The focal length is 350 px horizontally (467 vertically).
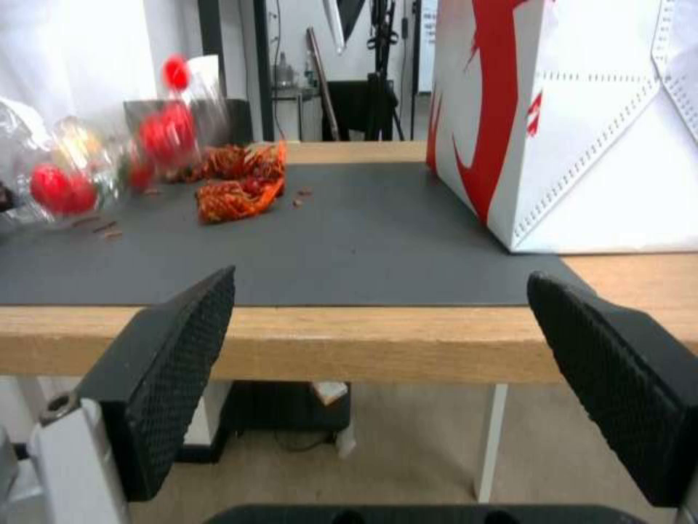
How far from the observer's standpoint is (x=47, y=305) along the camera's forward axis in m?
0.228

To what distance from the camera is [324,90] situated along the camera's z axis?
2584mm

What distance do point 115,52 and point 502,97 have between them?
812mm

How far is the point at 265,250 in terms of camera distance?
0.951 ft

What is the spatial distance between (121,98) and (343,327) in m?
0.817

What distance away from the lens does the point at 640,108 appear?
24.4cm

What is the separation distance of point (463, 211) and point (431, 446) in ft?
3.171

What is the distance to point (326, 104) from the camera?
2.604 metres

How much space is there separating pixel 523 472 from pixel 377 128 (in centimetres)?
156.9

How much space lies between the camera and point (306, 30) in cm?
263.1

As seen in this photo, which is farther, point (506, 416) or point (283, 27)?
point (283, 27)

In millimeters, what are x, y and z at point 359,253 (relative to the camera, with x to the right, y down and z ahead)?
(7, -4, 279)

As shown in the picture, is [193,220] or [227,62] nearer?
[193,220]

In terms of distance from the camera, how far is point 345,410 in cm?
122.4

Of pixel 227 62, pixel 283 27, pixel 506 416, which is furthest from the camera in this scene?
pixel 283 27

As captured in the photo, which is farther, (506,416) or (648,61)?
(506,416)

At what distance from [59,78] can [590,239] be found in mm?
1048

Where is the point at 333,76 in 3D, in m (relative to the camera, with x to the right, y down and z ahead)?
(-0.130, -1.069, 2.730)

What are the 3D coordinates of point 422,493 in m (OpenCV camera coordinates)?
(0.212, 0.515, 1.036)

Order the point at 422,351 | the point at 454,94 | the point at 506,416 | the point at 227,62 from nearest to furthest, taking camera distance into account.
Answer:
the point at 422,351, the point at 454,94, the point at 227,62, the point at 506,416

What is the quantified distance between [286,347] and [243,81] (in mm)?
1107

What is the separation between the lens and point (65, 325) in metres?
0.208

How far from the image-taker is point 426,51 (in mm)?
2427
